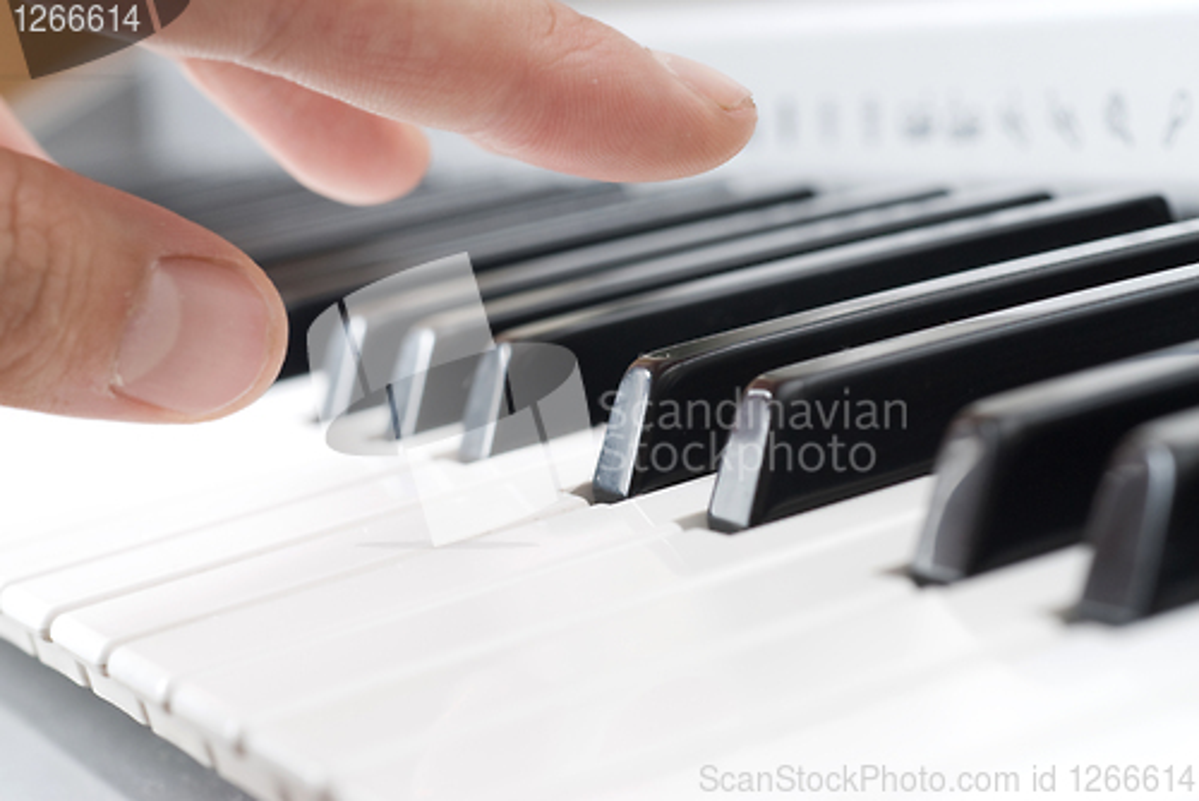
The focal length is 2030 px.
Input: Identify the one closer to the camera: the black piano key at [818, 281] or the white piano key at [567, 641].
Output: the white piano key
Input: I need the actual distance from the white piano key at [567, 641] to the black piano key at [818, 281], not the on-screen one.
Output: roughly 0.059 meters
